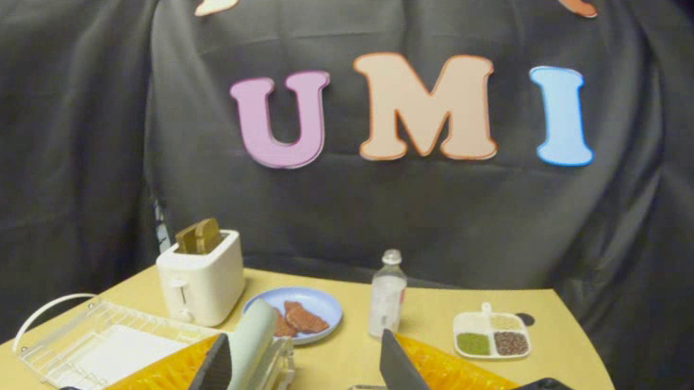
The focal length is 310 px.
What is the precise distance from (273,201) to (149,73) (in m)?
0.753

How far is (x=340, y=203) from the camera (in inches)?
35.51

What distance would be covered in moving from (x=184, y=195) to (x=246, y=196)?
0.826ft

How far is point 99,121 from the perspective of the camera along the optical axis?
711 millimetres

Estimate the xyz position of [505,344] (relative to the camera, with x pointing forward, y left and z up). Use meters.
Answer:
(0.444, -0.299, -0.299)

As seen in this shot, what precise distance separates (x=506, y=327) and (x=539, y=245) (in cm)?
33.7

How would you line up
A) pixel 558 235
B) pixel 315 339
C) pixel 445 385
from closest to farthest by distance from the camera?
pixel 445 385
pixel 315 339
pixel 558 235

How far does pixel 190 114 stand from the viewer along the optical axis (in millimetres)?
941

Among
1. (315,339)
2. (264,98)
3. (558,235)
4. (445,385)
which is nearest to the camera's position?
(445,385)

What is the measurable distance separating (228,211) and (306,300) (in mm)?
523

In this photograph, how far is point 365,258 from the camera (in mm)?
910

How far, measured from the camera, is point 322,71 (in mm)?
844

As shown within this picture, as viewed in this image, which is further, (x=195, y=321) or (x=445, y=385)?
(x=195, y=321)

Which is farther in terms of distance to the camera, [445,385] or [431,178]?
[431,178]

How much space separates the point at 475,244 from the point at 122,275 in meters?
1.105

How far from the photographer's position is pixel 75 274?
2.006 feet

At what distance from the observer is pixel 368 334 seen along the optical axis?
52.8cm

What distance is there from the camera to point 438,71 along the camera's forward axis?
76.1cm

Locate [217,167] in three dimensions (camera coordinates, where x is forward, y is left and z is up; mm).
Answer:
(981, 436, 114)

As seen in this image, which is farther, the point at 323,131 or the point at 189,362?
the point at 323,131

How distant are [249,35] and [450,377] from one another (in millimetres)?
1112

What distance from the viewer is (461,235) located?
80.8cm

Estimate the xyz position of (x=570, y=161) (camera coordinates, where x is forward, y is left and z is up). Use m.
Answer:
(0.677, -0.611, 0.117)
